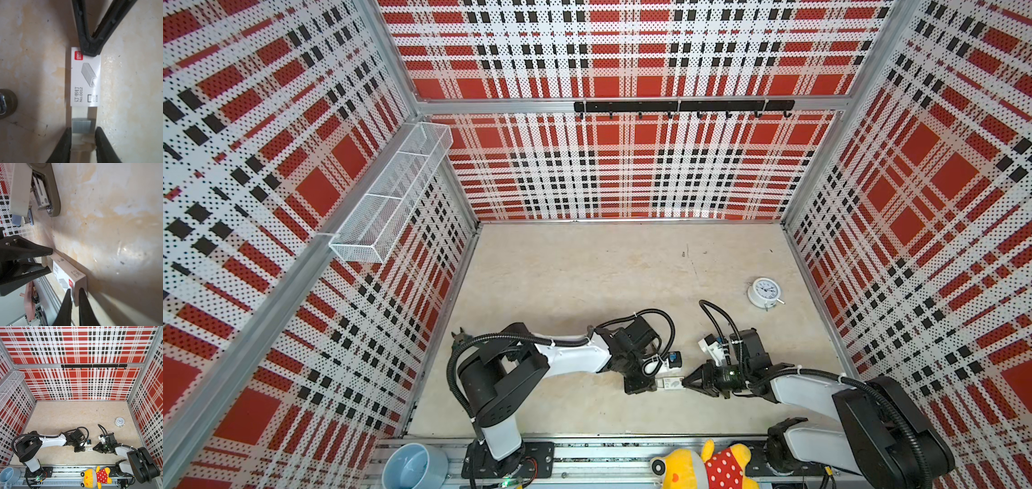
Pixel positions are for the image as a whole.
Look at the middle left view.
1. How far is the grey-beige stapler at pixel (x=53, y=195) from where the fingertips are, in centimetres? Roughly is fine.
10
